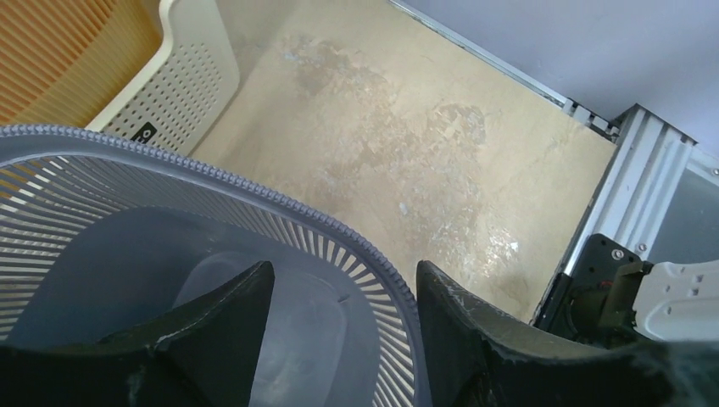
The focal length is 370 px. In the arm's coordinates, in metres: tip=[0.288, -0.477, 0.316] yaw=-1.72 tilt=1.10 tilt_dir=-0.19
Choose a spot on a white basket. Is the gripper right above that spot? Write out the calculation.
White basket: at (163, 112)
Spot straight below the gripper: (339, 291)
Gap right in the image: about -0.178 m
Gap up in the image: about 0.167 m
Image right, in the arm's axes = (cos(yaw), sin(yaw)) = (cos(-1.72), sin(-1.72)) = (-0.149, -0.989)
Image up, in the arm's axes = (-sin(yaw), cos(yaw)) = (0.989, -0.149)
Move = gap right * image right + gap up * image up = -0.178 * (-0.149, -0.989) + 0.167 * (0.989, -0.149) = (0.192, 0.151) m
Goal = tip + move = (0.288, -0.477) + (0.192, 0.151) = (0.480, -0.326) m
Length of the move = sqrt(0.192^2 + 0.151^2) = 0.244 m
Lined up (within 0.02 m)? 0.244 >= 0.02, so no
